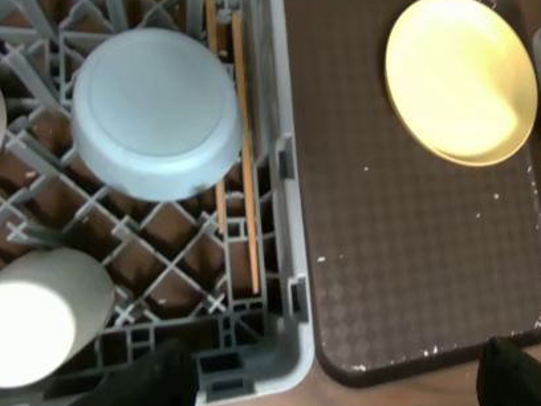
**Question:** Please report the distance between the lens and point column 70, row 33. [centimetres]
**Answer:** Its depth is about 35.9cm.

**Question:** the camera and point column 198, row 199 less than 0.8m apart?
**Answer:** yes

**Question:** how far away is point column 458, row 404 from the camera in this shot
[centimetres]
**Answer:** The depth is 39.0cm.

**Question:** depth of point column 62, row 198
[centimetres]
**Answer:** Around 34.9cm.

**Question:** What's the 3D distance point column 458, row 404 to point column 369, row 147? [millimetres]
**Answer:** I get 262mm.

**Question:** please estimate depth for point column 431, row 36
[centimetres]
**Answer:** Looks like 44.0cm.

